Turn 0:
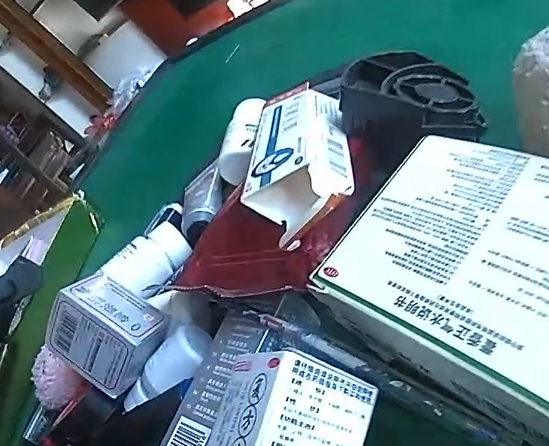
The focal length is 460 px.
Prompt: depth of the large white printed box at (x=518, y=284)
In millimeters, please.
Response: Around 99 mm.

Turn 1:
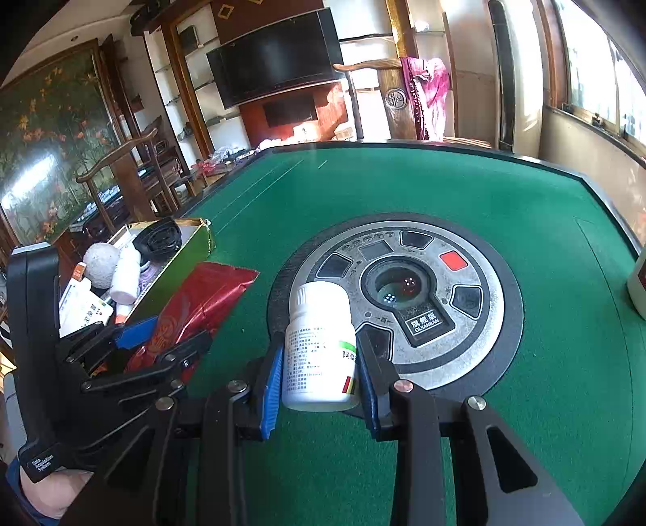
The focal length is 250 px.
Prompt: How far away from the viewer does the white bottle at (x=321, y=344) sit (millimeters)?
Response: Estimated at 99 mm.

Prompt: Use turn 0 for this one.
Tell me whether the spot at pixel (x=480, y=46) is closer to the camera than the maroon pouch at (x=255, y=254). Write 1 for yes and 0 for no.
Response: 0

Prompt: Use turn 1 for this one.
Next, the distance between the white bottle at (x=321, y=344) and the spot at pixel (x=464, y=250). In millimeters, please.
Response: roughly 197 mm

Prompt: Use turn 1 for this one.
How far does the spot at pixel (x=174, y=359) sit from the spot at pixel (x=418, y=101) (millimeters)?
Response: About 1152 mm, straight-line.

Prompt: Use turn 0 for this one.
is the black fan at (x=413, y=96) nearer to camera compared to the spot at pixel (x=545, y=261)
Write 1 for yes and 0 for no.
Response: 0

